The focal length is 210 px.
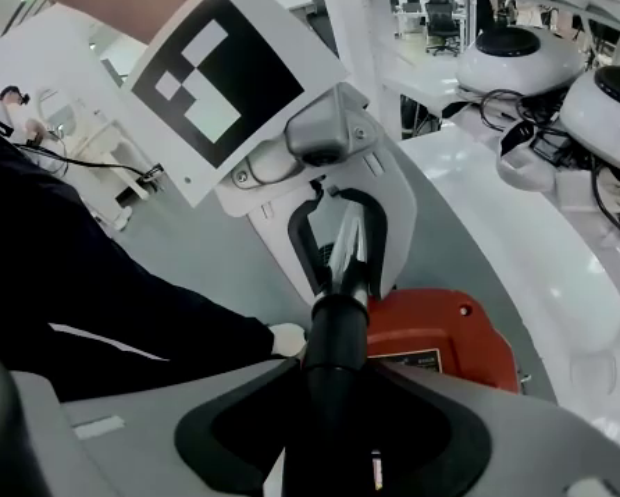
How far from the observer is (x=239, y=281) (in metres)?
0.833

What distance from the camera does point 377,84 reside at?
899 millimetres

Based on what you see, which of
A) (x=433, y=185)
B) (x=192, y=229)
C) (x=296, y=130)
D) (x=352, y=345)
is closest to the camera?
(x=296, y=130)

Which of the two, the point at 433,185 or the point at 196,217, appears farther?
the point at 196,217

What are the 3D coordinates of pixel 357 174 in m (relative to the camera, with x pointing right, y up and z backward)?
(0.026, 0.042, -0.112)

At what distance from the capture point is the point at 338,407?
0.264ft

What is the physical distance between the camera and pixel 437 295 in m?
0.158

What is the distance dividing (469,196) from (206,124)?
1.052m

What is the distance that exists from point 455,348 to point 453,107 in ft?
2.075

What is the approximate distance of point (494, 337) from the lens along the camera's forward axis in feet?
0.411

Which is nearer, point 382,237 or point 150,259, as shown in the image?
point 382,237

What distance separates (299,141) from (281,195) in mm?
46

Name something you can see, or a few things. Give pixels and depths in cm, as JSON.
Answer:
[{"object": "black handle tube", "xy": [338, 347], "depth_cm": 10.5}]

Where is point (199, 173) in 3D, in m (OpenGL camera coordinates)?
(-0.051, 0.034, -0.090)

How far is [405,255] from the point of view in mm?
133

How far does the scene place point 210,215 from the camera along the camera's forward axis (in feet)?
3.919

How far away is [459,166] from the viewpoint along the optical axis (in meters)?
0.906

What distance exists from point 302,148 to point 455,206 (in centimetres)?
94.9
